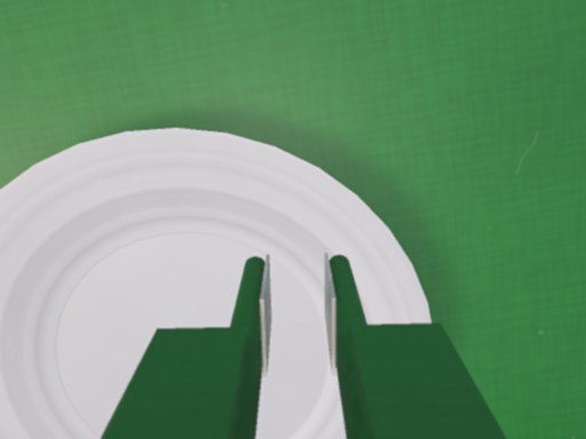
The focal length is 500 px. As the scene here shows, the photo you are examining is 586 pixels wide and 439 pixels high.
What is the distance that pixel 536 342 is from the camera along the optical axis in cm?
25.3

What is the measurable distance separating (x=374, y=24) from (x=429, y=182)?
0.07 meters

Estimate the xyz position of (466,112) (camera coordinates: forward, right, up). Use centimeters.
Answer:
(22.0, 7.7, 4.8)

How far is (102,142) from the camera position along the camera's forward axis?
200 mm

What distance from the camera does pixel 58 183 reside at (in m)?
0.21

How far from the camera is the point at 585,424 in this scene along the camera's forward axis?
0.27 meters

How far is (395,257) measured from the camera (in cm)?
21.8

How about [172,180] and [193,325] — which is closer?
[172,180]

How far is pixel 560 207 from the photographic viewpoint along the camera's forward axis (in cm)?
23.4

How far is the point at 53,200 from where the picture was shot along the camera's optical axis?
0.690ft

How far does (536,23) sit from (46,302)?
0.25 metres

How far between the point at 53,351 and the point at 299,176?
14.9 cm

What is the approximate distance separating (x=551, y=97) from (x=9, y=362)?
0.28 m

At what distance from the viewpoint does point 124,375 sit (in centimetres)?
24.7

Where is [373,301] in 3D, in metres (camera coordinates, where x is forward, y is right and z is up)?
(0.230, 0.037, -0.038)
